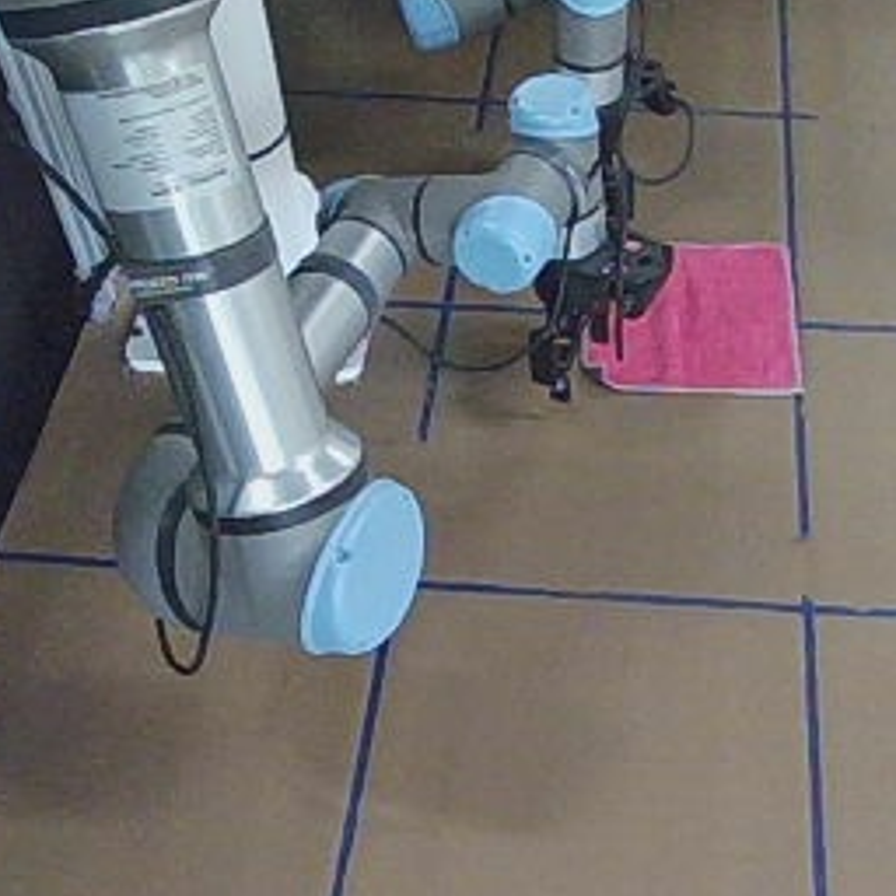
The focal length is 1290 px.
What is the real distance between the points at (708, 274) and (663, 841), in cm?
73.1
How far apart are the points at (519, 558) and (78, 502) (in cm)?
45.1
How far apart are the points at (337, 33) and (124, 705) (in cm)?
109.9
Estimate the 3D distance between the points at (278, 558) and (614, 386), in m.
0.68
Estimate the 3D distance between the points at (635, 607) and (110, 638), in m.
0.50
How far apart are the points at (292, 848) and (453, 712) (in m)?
0.19
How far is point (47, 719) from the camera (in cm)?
116.6
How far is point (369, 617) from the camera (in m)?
0.83
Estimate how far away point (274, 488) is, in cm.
78.7
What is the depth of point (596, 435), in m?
1.36
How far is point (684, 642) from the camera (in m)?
1.22
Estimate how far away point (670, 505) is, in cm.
131.1
